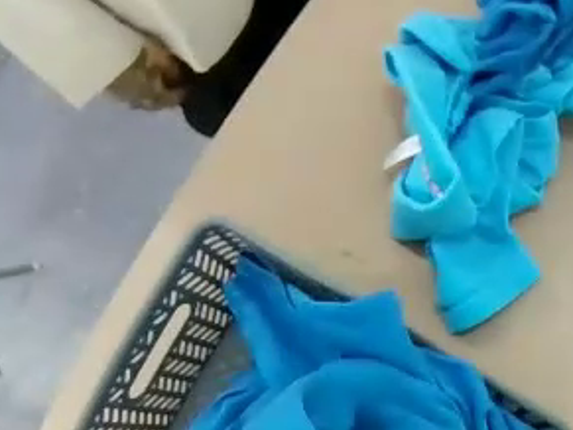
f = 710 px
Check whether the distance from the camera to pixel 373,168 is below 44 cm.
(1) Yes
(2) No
2
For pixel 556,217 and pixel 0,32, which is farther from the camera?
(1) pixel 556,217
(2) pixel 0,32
2
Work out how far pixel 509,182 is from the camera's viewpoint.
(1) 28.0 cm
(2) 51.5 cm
2
